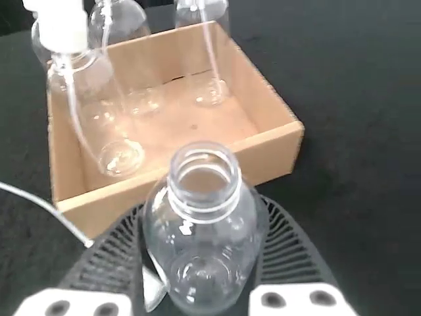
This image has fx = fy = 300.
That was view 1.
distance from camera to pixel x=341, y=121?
24.6 centimeters
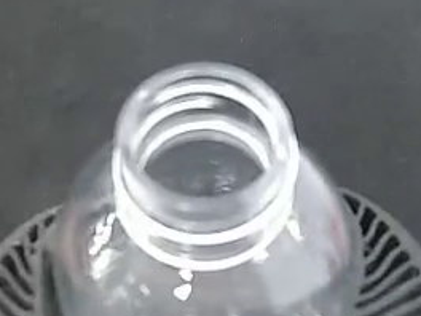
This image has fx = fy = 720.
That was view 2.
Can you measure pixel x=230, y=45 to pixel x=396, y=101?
5.6 centimeters
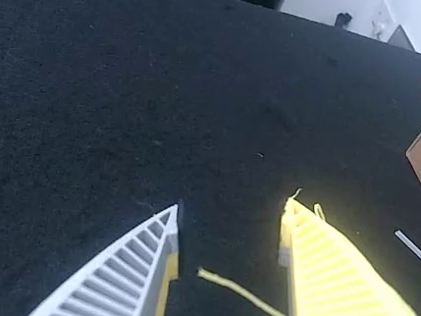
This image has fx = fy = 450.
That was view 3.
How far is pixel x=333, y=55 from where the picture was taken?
41.4 centimeters
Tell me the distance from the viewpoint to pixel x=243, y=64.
36.4 centimeters
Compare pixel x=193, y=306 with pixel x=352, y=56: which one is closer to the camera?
pixel x=193, y=306
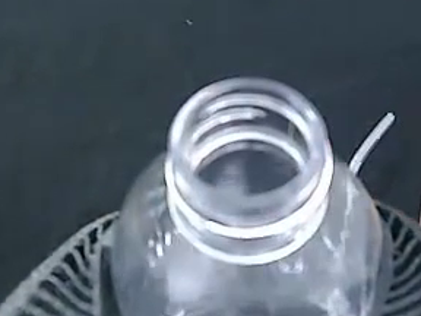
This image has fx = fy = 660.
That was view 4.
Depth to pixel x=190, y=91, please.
26.3 centimeters
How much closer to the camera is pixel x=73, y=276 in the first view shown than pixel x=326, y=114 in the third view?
26.0 centimeters
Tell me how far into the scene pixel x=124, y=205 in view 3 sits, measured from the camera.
23.7 centimeters
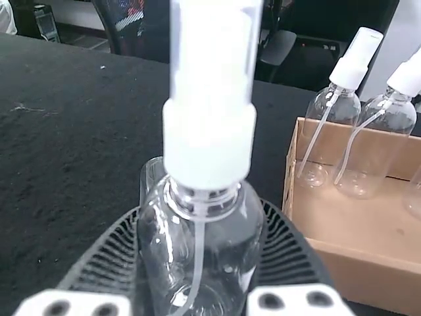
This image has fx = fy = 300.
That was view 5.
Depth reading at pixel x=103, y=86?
40.2 centimeters
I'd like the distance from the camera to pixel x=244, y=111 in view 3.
32.1 centimeters
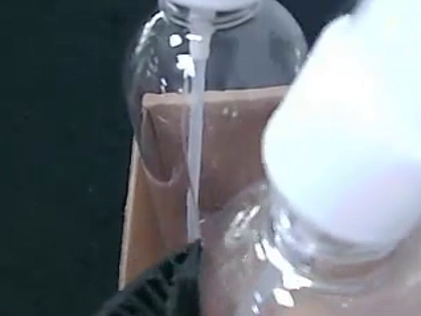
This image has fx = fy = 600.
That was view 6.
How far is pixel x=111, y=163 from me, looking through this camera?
25.8 centimeters
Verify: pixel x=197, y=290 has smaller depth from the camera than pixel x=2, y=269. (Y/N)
Y
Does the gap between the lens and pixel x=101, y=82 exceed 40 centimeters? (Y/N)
N
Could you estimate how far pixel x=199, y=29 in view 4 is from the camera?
28.4 centimeters
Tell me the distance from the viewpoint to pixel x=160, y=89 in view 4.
26.4 centimeters
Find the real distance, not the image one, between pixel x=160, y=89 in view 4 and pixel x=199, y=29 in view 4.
3.8 centimeters
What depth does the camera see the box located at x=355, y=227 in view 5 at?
24.6 centimeters
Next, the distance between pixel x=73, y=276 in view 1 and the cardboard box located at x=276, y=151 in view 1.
13.8 centimeters
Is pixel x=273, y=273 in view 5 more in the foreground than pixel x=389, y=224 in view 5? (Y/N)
Y
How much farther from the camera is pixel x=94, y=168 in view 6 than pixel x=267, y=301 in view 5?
18.0 centimeters
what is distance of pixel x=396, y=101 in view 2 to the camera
22.8 centimeters
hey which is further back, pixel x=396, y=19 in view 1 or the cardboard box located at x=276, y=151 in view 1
pixel x=396, y=19 in view 1
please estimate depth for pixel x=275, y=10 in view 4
29.1 centimeters
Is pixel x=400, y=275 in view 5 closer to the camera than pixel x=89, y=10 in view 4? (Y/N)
Y
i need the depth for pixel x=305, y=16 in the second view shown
24.1 centimeters
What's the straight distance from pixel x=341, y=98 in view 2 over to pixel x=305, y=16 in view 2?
3.4 centimeters
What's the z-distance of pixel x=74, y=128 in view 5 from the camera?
33.6 centimeters
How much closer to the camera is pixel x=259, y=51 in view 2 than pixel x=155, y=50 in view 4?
4.5 centimeters
